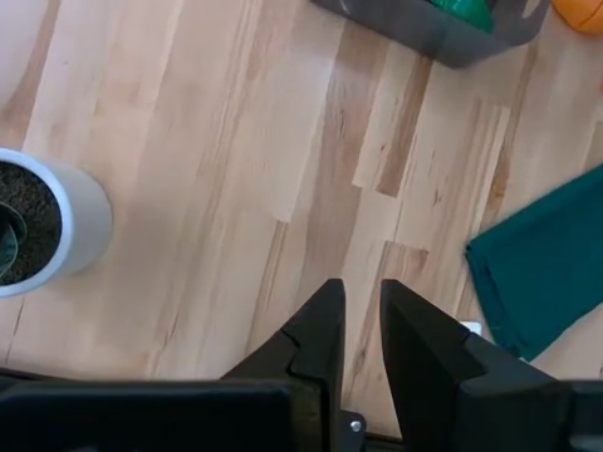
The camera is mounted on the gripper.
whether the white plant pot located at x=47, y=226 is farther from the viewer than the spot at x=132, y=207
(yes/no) No
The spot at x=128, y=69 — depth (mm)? Approx. 344 millimetres
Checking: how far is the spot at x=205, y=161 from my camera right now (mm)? Approx. 352 millimetres
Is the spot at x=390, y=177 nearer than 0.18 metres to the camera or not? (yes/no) No
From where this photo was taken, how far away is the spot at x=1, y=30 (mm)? Approx. 334 millimetres
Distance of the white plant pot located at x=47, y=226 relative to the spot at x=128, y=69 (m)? Approx. 0.148 metres
